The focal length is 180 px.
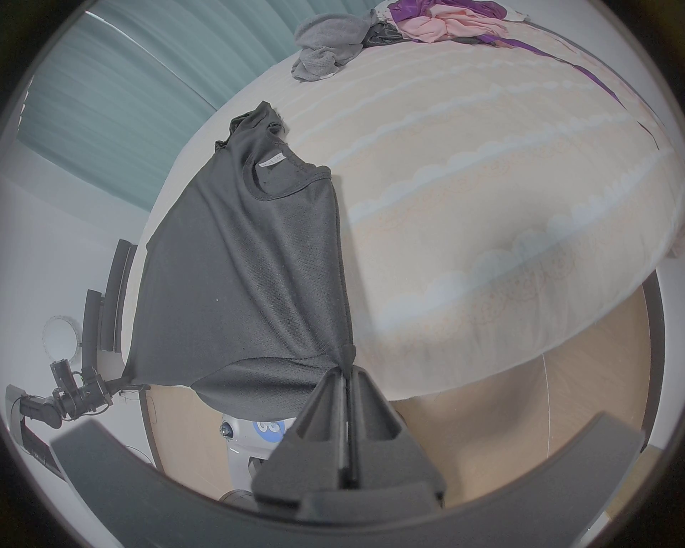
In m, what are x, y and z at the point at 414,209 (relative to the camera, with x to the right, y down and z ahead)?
(0.049, -0.044, 0.115)

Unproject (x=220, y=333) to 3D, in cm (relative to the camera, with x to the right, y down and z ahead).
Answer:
(-11.9, 5.8, 15.7)

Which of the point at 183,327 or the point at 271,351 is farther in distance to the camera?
the point at 183,327

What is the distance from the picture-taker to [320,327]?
108 mm

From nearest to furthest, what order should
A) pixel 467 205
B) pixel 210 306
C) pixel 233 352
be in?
1. pixel 467 205
2. pixel 233 352
3. pixel 210 306

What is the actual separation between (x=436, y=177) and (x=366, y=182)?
0.05m

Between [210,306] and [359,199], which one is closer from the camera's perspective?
[359,199]

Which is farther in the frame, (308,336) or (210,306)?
(210,306)

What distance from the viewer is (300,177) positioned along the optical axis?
155mm

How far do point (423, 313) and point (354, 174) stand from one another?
0.396 ft

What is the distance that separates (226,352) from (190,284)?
11.8cm

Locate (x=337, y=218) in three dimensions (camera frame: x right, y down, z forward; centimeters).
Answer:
(-0.3, -4.1, 13.2)

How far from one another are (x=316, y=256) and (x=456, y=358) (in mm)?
105

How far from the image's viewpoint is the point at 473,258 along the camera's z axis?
9.3 centimetres

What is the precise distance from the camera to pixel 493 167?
0.318 feet

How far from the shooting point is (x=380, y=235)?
12.1 centimetres

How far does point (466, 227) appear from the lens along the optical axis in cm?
9.8

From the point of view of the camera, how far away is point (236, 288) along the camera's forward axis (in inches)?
6.17

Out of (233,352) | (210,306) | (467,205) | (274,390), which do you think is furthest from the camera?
(210,306)

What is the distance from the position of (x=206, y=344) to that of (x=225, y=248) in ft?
0.35

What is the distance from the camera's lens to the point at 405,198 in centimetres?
12.0

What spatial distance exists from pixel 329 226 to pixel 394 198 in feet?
0.17

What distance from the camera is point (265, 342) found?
0.424 ft
